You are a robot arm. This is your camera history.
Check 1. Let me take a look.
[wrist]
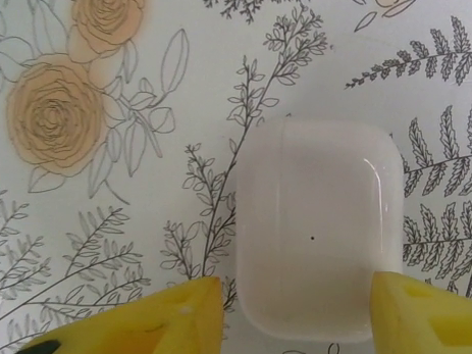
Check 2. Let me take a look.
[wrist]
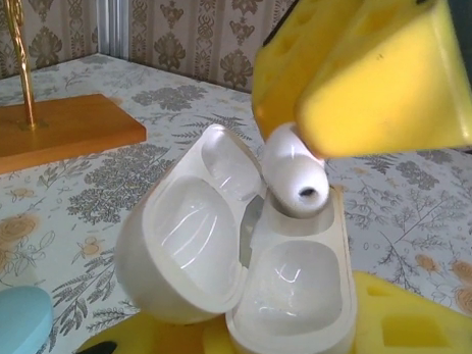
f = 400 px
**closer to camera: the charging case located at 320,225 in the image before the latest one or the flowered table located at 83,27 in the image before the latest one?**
The charging case is closest.

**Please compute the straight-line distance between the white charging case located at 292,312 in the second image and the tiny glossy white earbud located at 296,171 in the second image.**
approx 30 mm

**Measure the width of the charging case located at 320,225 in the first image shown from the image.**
46 mm, roughly.

